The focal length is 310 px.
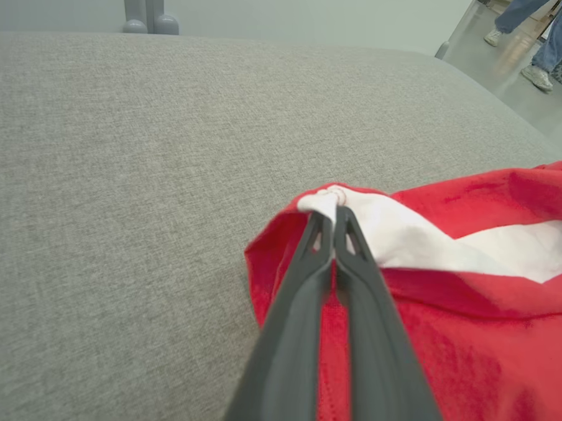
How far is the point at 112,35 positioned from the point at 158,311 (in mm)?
240

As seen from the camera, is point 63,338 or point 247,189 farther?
point 247,189

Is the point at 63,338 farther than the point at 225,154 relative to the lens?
No

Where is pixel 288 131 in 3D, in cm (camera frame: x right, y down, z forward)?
(0.5, -5.6, 21.3)

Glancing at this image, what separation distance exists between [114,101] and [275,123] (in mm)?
100

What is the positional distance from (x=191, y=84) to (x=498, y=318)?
0.235 metres

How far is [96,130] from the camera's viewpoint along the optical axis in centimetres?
17.5

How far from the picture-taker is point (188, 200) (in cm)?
15.9

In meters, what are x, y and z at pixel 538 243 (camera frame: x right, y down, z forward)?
(0.138, 0.018, 0.144)

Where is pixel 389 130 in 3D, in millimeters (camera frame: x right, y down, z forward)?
(94, -70, 250)

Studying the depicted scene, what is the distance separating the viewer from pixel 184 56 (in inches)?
9.91

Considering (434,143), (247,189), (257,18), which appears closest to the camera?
(247,189)

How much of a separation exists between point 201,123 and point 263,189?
0.206ft

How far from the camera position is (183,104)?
206 mm

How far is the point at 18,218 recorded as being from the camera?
13.6cm

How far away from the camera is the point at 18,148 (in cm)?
15.7

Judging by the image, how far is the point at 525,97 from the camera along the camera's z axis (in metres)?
1.545

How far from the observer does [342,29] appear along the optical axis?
0.717 meters

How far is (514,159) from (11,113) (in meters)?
0.406

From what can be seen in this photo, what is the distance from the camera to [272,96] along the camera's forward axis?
0.782ft

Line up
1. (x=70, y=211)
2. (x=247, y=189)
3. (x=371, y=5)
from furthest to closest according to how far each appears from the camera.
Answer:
(x=371, y=5) → (x=247, y=189) → (x=70, y=211)

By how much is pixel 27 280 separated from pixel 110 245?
3.0 cm
